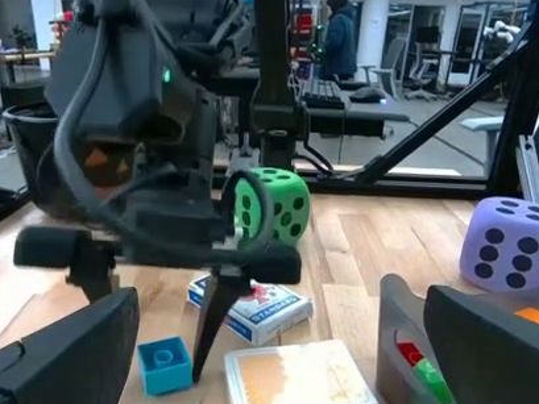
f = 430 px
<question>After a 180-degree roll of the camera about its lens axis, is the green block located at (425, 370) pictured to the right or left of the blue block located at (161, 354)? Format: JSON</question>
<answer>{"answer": "left"}</answer>
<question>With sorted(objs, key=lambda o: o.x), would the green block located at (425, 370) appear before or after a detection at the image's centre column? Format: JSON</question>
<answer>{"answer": "after"}</answer>
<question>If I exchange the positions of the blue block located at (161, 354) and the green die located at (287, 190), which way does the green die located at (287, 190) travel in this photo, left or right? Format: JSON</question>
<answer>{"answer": "left"}</answer>
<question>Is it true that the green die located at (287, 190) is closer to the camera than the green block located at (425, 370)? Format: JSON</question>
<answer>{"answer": "no"}</answer>
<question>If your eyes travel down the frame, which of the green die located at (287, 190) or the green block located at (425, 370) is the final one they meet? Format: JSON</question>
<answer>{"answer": "the green block"}</answer>
